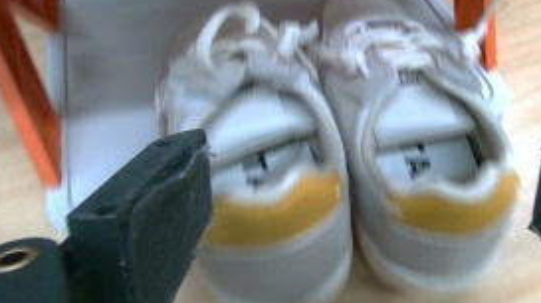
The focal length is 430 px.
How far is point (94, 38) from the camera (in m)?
0.257
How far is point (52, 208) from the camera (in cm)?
19.5
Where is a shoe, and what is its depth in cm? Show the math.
Position in the image: (431, 169)
Endpoints: (348, 154), (494, 117)
Size in the image = √((494 − 348)² + (154 − 117)²) = 151 px
Real size ≈ 5.6 cm
Distance from the camera = focal length × real size ÷ size in the image = 430 × 5.6 ÷ 151 = 15.9 cm
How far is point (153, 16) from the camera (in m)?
0.271
